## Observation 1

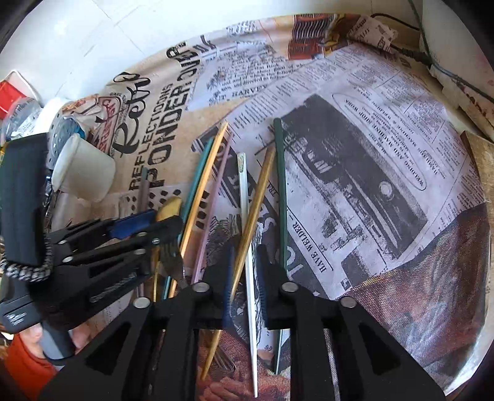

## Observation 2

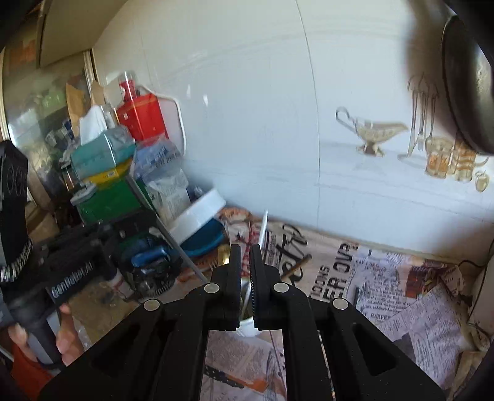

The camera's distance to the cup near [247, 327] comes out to 262 mm.
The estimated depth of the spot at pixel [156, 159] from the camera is 409 mm.
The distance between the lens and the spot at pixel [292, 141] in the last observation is 343 mm.
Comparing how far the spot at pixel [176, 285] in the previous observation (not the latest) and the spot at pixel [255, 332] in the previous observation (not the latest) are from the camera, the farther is the spot at pixel [176, 285] in the previous observation (not the latest).
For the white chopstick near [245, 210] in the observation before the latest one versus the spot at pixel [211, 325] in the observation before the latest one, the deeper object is the white chopstick near [245, 210] in the observation before the latest one.
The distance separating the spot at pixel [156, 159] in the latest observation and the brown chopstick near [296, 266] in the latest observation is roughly 412 mm.
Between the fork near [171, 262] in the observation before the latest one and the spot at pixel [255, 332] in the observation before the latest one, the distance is 90 mm.
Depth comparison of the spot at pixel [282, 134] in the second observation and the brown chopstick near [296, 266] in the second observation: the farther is the brown chopstick near [296, 266] in the second observation.
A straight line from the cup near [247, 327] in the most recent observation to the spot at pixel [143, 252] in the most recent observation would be 340 mm long.
